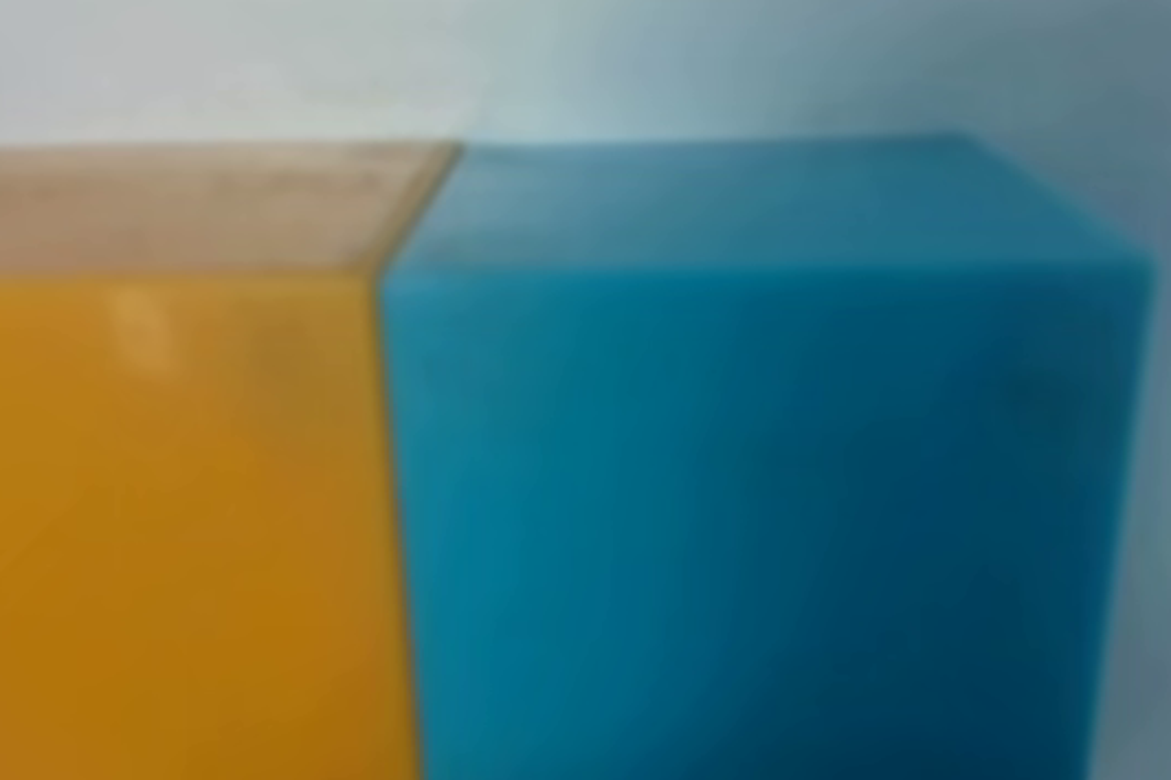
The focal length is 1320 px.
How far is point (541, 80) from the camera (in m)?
0.104
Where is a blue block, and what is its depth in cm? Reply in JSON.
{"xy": [763, 420], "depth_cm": 7.4}
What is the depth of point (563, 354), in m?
0.071
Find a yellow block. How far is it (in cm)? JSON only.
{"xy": [172, 688], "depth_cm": 8.0}
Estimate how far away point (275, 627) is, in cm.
7.8
